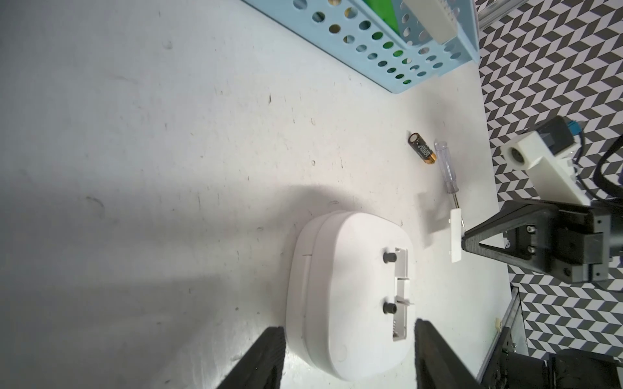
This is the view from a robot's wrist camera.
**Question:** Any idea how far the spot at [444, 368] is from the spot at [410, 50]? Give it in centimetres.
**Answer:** about 20.7cm

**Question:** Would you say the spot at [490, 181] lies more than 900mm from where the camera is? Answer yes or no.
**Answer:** no

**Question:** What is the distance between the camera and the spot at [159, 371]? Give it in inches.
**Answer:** about 3.6in

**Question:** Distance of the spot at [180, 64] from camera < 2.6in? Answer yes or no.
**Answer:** no

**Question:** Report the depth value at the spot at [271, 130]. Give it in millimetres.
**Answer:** about 143mm

